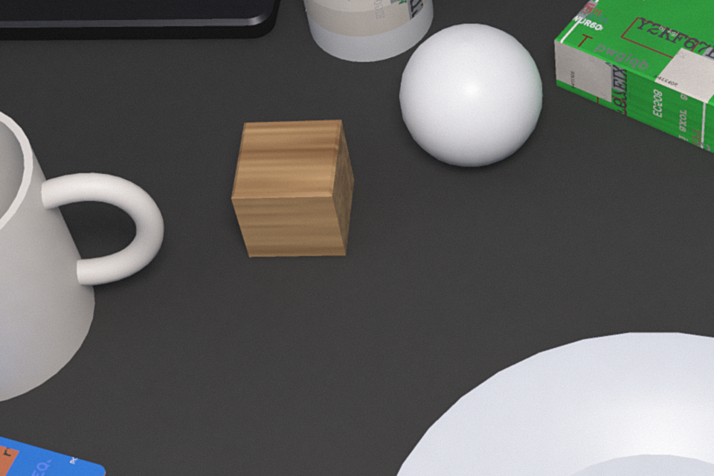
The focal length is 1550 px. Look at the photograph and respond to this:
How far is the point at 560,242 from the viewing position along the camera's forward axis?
0.585m

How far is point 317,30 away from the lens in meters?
0.659

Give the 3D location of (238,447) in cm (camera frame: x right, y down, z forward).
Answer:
(-4.2, 7.4, 54.8)

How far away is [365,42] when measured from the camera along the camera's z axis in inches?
25.55

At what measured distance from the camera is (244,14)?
2.195ft

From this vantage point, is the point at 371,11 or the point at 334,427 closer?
the point at 334,427

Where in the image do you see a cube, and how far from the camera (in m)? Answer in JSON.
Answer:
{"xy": [294, 188], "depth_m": 0.569}

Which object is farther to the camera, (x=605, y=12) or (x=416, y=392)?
(x=605, y=12)

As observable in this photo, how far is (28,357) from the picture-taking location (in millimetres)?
563

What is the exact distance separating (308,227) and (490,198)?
74 mm

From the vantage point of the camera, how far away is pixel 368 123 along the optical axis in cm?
63.6

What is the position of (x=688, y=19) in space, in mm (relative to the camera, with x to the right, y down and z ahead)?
(130, -86, 610)

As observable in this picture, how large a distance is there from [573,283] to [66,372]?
7.51 inches

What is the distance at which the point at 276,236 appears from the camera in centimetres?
58.7

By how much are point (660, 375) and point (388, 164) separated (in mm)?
151

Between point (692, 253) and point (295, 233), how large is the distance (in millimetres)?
147

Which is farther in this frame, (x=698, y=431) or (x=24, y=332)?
(x=24, y=332)

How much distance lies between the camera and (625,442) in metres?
0.522
